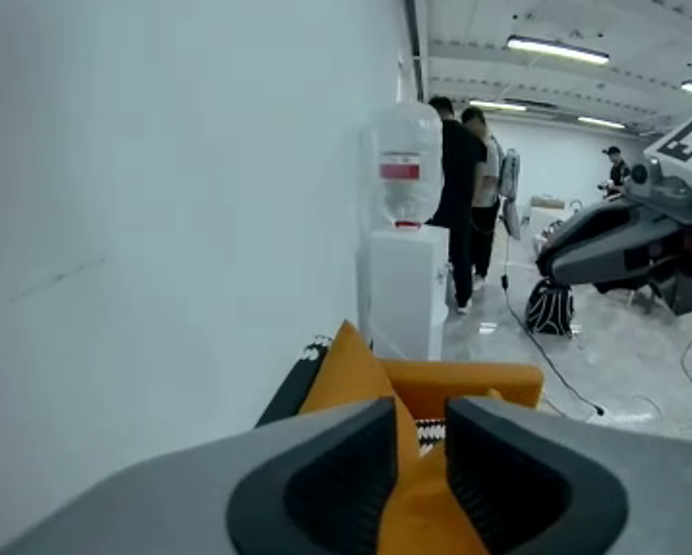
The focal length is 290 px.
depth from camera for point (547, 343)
Depth: 1.753 m.
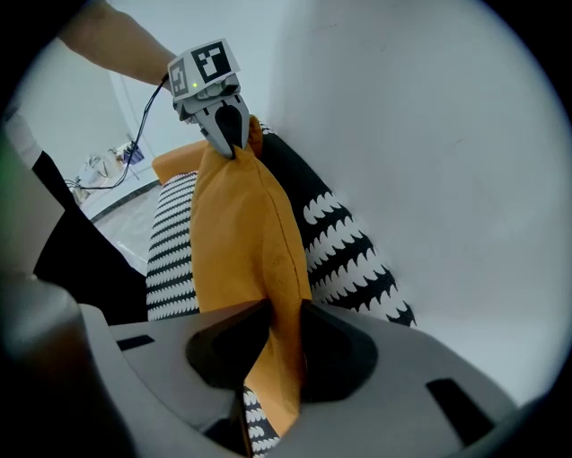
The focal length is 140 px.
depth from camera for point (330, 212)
Depth: 0.248 m.
